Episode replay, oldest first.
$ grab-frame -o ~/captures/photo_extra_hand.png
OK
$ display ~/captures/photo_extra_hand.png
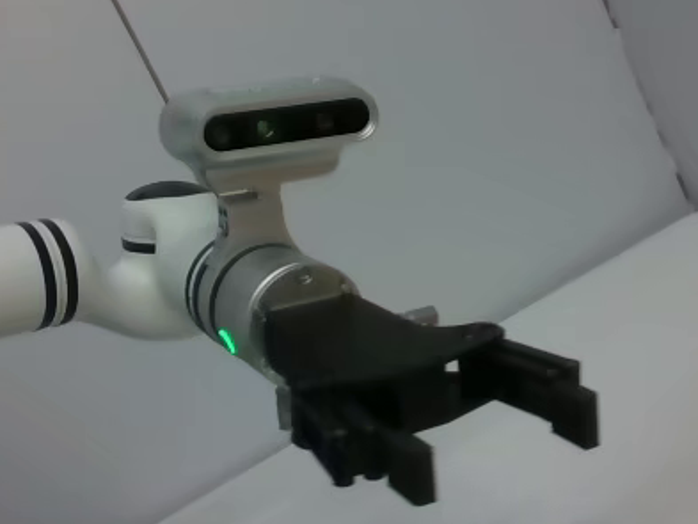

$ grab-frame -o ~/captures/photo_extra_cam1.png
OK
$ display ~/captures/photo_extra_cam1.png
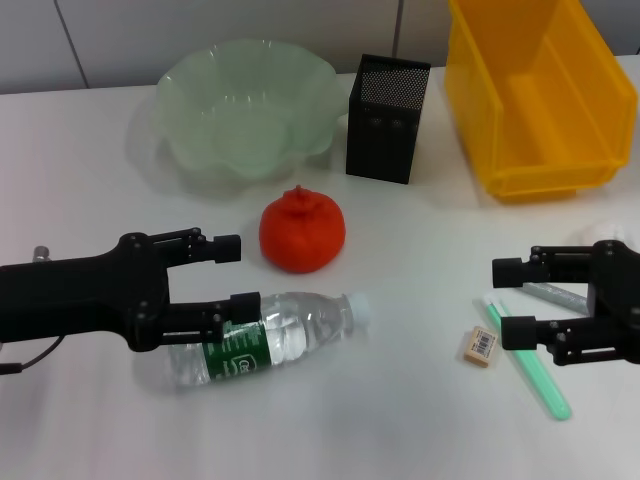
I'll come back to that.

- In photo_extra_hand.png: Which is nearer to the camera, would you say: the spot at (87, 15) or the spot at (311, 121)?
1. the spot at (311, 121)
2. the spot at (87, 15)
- 1. the spot at (311, 121)
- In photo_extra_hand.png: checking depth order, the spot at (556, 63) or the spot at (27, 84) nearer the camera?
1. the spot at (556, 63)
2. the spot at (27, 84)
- 2. the spot at (27, 84)
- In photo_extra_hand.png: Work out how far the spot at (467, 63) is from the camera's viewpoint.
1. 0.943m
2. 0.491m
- 1. 0.943m
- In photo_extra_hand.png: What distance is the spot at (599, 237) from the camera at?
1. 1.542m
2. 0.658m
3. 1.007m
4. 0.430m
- 3. 1.007m
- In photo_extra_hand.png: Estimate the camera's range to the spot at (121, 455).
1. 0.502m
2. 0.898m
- 2. 0.898m
